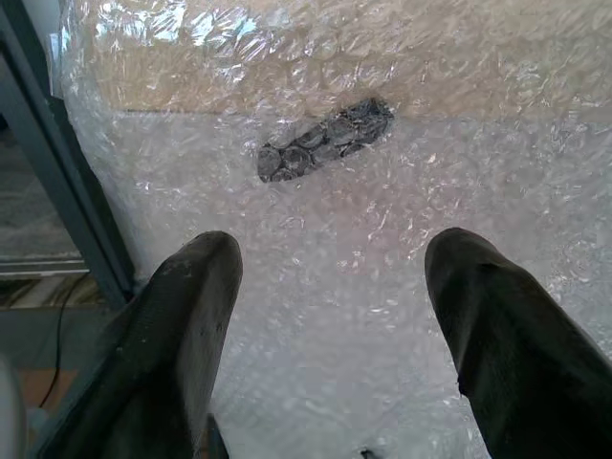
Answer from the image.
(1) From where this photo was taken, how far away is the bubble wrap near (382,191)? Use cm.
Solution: It's 15.1 cm away.
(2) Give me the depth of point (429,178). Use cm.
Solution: It's roughly 14.7 cm from the lens.
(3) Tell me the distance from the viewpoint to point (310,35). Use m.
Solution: It's about 0.123 m away.
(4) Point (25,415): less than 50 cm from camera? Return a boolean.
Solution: true
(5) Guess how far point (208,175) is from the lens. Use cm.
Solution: Close to 15.2 cm.
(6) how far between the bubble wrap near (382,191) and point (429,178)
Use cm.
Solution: roughly 1.8 cm
